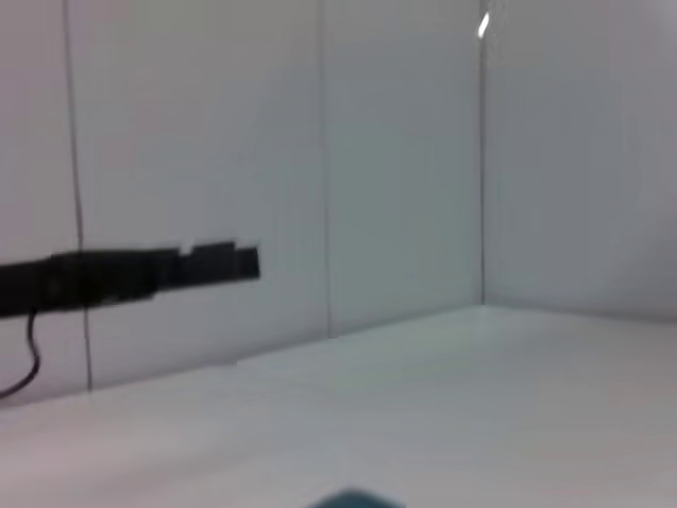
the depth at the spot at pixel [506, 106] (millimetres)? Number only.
1228
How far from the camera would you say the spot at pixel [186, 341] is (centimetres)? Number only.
85.8
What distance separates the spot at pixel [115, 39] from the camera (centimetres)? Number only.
76.9
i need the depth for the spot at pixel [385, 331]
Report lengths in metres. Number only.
1.043
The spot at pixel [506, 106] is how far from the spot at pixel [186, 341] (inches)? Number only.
29.6
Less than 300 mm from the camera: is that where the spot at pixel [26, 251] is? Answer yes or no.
No
